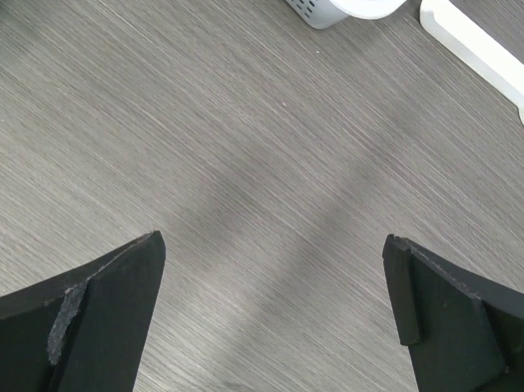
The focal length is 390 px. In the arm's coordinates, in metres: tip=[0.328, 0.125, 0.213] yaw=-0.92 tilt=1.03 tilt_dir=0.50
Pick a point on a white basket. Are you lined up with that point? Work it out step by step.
White basket: pixel (314, 6)
Going straight down, the gripper lands at: (222, 250)
Gap right in the image ≈ 0.064 m
Gap up in the image ≈ 0.201 m
Image right, in the arm's axes = (cos(yaw), sin(yaw)) = (cos(-0.92), sin(-0.92)) = (0.606, -0.796)
Image up, in the arm's axes = (-sin(yaw), cos(yaw)) = (0.796, 0.606)
Move = gap right × image right + gap up × image up = 0.064 × (0.606, -0.796) + 0.201 × (0.796, 0.606) = (0.199, 0.071) m
New position = tip + move = (0.328, 0.125) + (0.199, 0.071) = (0.527, 0.196) m
Distance to move = √(0.199² + 0.071²) = 0.211 m
Lined up (within 0.02 m)? 0.211 ≥ 0.02, so no
